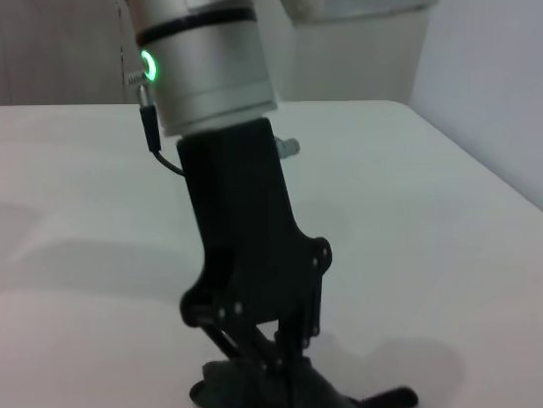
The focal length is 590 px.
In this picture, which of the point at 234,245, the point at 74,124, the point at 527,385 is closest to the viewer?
the point at 234,245

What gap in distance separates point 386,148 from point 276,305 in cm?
45.6

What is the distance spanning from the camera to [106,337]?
15.38 inches

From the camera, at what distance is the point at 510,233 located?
55.7cm

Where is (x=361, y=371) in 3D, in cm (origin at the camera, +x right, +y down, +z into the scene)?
(5.9, 10.8, 38.9)

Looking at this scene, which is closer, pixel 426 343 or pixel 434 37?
pixel 426 343

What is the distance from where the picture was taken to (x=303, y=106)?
776 millimetres

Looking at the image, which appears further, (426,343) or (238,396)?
(426,343)

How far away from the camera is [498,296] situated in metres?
0.473

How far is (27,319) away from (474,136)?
53.2cm

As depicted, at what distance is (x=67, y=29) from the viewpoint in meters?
1.354

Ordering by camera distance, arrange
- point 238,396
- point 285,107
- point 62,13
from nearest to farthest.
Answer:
point 238,396, point 285,107, point 62,13

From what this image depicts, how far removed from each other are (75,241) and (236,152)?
0.262 metres

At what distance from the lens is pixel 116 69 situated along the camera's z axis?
1.404 metres

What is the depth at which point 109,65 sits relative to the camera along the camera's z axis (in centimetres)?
139.7

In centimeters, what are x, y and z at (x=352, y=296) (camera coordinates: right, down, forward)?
(6.2, 7.0, 45.4)

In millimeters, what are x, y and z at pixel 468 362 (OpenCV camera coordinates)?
(134, 107, 408)

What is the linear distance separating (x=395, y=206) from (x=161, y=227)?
22.7 cm

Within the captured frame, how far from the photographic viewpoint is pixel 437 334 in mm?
427

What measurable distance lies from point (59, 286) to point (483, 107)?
0.504 metres

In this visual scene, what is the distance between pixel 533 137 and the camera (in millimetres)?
617

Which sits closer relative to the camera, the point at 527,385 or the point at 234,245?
the point at 234,245

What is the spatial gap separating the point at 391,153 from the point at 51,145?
367 millimetres
